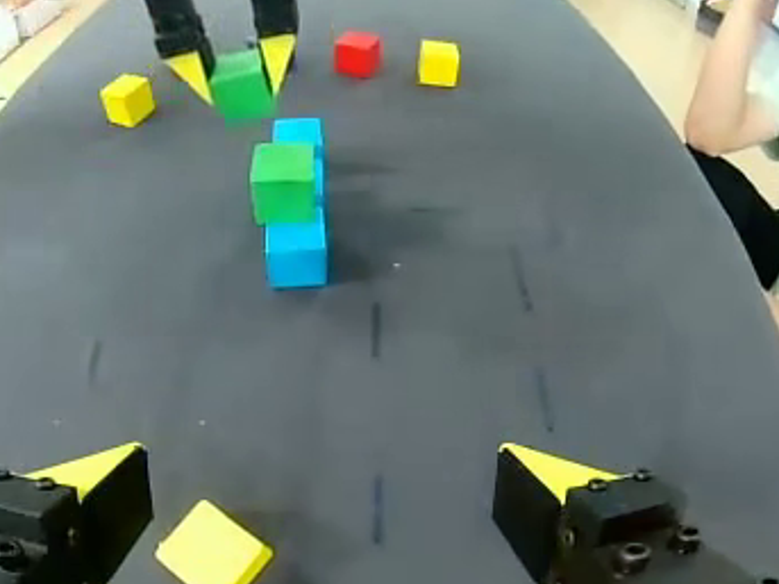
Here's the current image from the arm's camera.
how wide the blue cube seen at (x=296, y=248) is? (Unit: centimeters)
2.9 centimeters.
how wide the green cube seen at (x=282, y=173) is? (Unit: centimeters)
3.0 centimeters.
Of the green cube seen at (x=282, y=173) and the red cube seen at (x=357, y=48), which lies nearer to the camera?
The green cube.
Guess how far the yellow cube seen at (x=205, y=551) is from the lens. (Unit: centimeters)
14.7 centimeters.
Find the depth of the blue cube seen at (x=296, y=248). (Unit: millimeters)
233 millimeters.
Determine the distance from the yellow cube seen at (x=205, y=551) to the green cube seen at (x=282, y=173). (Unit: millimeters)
164 millimeters.
